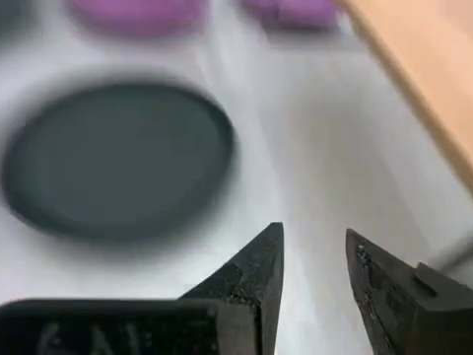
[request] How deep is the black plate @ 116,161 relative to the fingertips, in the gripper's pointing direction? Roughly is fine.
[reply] 16 centimetres
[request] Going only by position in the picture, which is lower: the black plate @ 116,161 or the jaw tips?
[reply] the jaw tips
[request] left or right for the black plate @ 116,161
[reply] left
